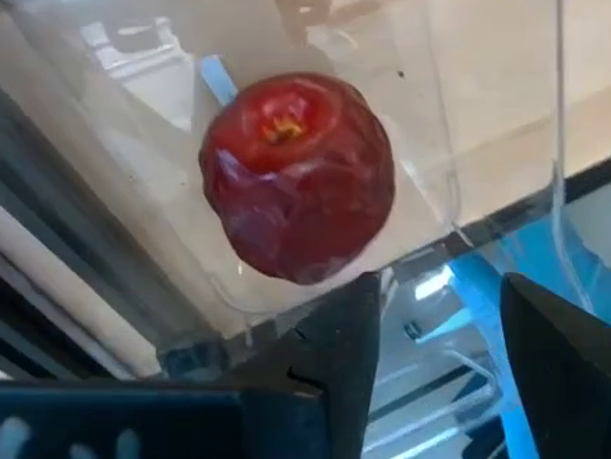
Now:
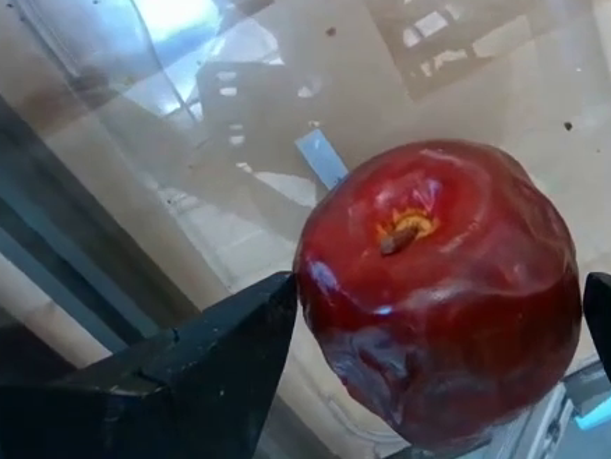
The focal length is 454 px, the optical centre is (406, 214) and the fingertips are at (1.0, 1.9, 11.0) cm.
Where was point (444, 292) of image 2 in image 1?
[309, 166]
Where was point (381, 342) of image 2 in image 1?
[268, 195]
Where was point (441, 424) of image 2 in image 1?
[303, 254]
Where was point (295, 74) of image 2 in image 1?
[197, 11]
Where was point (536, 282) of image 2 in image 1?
[364, 163]
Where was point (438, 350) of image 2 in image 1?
[305, 200]
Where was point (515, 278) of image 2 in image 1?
[352, 160]
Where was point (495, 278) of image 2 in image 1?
[340, 159]
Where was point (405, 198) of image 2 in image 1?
[283, 111]
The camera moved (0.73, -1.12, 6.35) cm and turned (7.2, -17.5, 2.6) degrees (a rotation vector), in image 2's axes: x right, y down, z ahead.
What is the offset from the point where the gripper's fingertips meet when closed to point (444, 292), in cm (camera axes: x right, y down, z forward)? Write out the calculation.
In image 1: (309, 166)
Lens distortion: small
Without the rotation = (309, 166) rotated by (-7.2, 17.5, -2.6) degrees = (449, 225)
Parallax in y = 225 - 292 = -67 px
Pixels from centre = 225 - 214 = 11 px
Depth = (focal length * move down - pixels from centre * move ahead) / parallax = (454 * (-1.12) - 11 * 6.35) / (-67) = (-508.48 - 69.85) / (-67) = -578.33 / (-67) = 8.6 cm
Right of the camera = (x - centre x) * depth / focal length = (444 - 406) * 8.6 / 454 = 0.7 cm
Down from the camera = (y - centre y) * depth / focal length = (292 - 214) * 8.6 / 454 = 1.5 cm
Offset = (right, down, depth) - fingertips = (0.7, 1.5, 8.6) - (1.0, 1.9, 11.0) = (-0.3, -0.4, -2.4) cm
Between the fingers? maybe
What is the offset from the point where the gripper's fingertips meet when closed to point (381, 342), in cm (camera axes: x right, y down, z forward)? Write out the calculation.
In image 1: (268, 195)
Lens distortion: small
Without the rotation = (268, 195) rotated by (-7.2, 17.5, -2.6) degrees = (411, 255)
Parallax in y = 255 - 342 = -87 px
Pixels from centre = 255 - 214 = 41 px
Depth = (focal length * move down - pixels from centre * move ahead) / parallax = (454 * (-1.12) - 41 * 6.35) / (-87) = (-508.48 - 260.35) / (-87) = -768.83 / (-87) = 8.8 cm
Right of the camera = (x - centre x) * depth / focal length = (381 - 406) * 8.8 / 454 = -0.5 cm
Down from the camera = (y - centre y) * depth / focal length = (342 - 214) * 8.8 / 454 = 2.5 cm
Offset = (right, down, depth) - fingertips = (-0.5, 2.5, 8.8) - (1.0, 1.9, 11.0) = (-1.5, 0.6, -2.2) cm
Between the fingers? yes
